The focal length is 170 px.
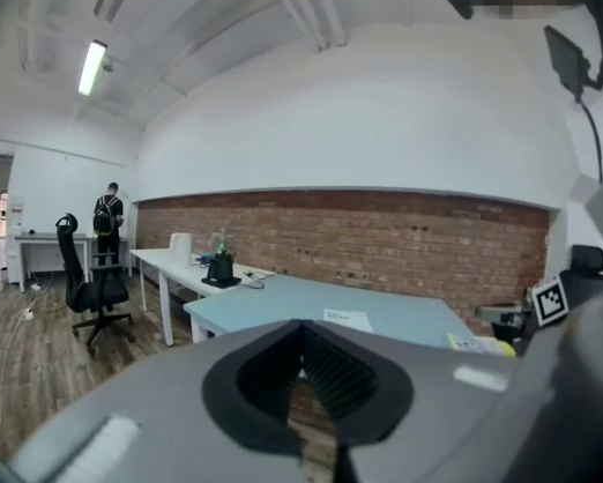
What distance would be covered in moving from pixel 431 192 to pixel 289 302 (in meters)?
1.01

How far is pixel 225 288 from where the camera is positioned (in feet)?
2.87

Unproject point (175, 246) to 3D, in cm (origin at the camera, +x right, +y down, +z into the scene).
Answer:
(-91.2, 4.2, 109.9)

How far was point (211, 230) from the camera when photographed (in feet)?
5.36

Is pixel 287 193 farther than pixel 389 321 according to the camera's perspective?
Yes

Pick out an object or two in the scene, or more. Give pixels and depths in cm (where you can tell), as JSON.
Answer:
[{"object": "white book", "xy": [344, 320], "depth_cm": 66.3}, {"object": "yellow book", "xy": [479, 344]}]

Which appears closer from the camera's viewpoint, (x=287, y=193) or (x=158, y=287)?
(x=287, y=193)

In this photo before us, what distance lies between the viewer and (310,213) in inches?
48.86

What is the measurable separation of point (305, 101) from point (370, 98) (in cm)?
47.4

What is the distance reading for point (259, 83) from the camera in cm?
126.8

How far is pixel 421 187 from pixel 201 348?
111.3cm

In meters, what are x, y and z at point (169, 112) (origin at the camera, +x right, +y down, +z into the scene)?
(-2.094, -2.041, 1.964)

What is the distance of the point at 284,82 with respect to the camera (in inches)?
45.88

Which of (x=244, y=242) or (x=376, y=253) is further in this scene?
(x=244, y=242)

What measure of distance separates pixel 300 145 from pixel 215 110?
4.047 feet

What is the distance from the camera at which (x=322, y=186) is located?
1.08 metres

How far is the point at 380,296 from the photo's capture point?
96.9cm

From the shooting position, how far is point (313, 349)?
0.316 ft
